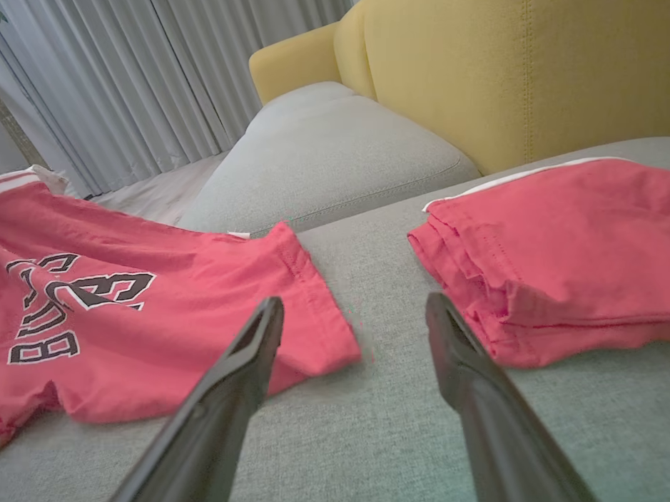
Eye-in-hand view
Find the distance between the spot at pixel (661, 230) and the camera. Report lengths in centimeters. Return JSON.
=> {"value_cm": 16.4}
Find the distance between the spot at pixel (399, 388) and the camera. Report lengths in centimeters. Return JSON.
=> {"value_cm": 16.3}
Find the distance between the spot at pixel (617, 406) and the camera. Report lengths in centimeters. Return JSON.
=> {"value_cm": 12.7}
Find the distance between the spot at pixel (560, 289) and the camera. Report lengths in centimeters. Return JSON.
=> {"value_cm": 14.9}
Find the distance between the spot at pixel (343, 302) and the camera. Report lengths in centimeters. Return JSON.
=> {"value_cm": 23.3}
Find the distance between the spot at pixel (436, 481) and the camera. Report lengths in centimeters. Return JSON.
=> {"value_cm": 12.5}
